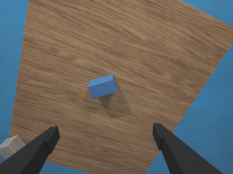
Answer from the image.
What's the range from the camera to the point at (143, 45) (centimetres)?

22.7 cm or so.

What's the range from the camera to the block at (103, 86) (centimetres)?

22.0 cm or so.

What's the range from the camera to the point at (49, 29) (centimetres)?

21.5 cm or so.

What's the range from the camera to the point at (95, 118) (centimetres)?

27.8 cm or so.

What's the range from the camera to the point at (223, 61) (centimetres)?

24.0 cm or so.

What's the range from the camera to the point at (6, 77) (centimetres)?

24.2 cm or so.

